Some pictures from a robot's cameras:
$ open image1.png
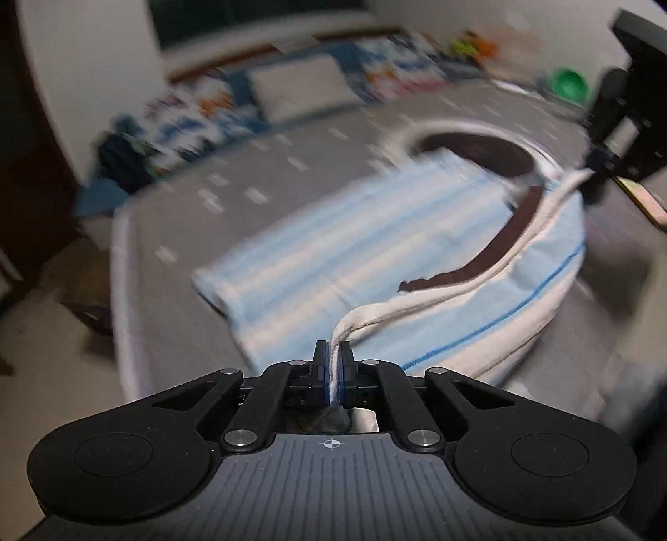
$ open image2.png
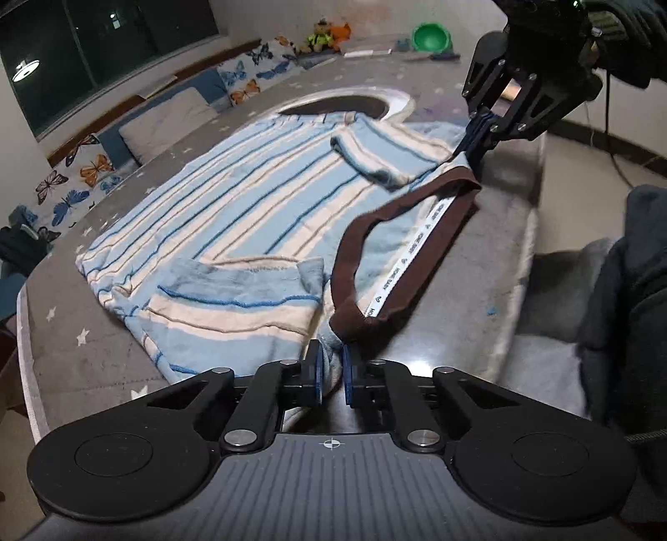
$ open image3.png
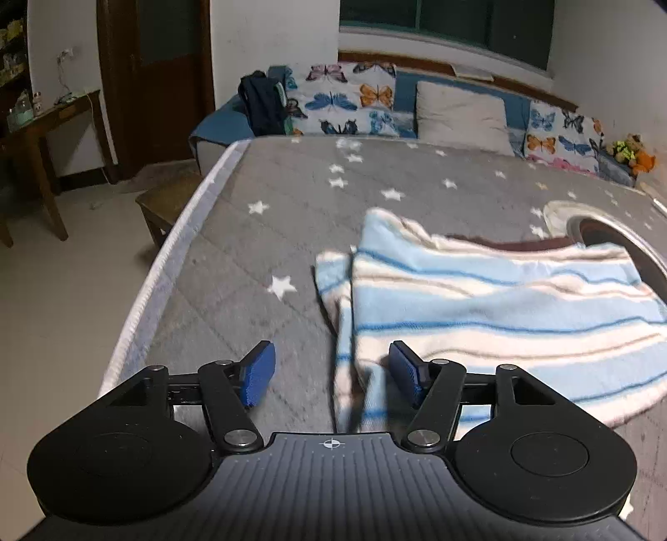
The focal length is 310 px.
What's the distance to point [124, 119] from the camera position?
1.704 m
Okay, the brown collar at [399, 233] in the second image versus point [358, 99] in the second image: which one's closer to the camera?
the brown collar at [399, 233] in the second image
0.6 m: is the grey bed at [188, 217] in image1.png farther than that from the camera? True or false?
false
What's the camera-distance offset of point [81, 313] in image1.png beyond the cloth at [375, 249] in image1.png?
0.491 m
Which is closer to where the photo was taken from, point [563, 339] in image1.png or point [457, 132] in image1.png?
point [563, 339] in image1.png
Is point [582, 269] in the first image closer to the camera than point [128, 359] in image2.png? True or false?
false
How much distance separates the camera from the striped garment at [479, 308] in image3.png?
0.199 m
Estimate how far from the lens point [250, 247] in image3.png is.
0.278 m
